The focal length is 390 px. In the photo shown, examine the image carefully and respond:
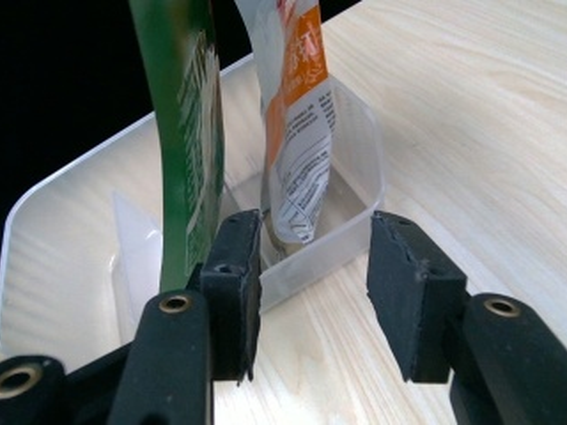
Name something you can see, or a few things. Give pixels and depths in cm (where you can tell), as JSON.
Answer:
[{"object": "bin", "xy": [64, 239], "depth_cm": 29.7}, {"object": "green bag", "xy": [188, 115]}, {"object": "orange-and-white bag", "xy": [298, 115], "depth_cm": 22.6}]

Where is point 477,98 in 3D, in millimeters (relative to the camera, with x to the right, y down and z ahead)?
(154, -91, 307)

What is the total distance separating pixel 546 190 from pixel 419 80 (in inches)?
5.86

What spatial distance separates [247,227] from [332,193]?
0.698 ft

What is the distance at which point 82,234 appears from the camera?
30.9 centimetres

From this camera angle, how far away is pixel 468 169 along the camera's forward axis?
27.2 cm

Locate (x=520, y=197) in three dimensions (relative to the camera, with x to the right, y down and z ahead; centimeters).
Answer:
(15.1, -1.0, 24.7)

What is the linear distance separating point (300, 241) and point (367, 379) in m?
0.086

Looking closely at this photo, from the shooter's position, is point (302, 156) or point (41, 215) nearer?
point (302, 156)

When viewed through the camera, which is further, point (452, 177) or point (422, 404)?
point (452, 177)

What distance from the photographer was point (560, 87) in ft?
0.934

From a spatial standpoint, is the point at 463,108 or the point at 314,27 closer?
the point at 314,27

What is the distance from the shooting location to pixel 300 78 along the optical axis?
0.219 metres

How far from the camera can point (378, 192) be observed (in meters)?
0.233

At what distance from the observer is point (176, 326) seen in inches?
2.46

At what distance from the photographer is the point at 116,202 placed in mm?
308

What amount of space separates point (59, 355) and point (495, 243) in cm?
27.5

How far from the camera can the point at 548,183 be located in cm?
24.5
